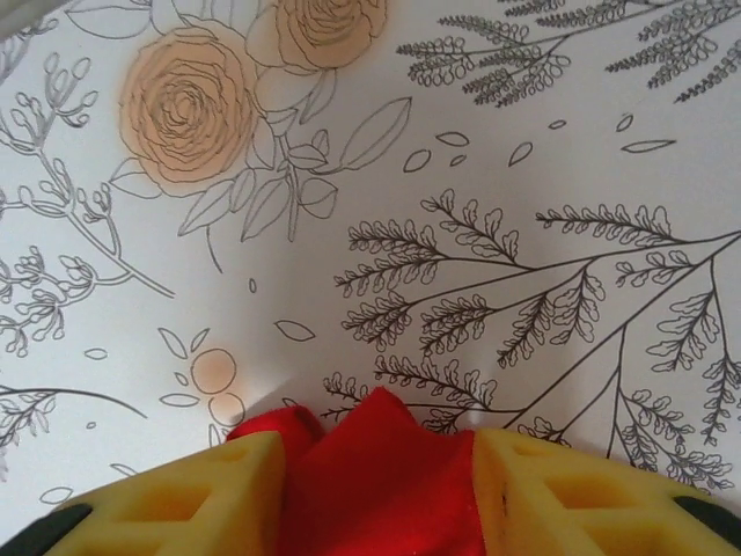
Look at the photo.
Q: In the image from the wrist camera, what shift lines the gripper up on the red cloth at [382, 487]? Answer in a sentence.
A: The alignment correction needed for the red cloth at [382, 487] in the gripper frame is 0.1 centimetres right and 0.5 centimetres down.
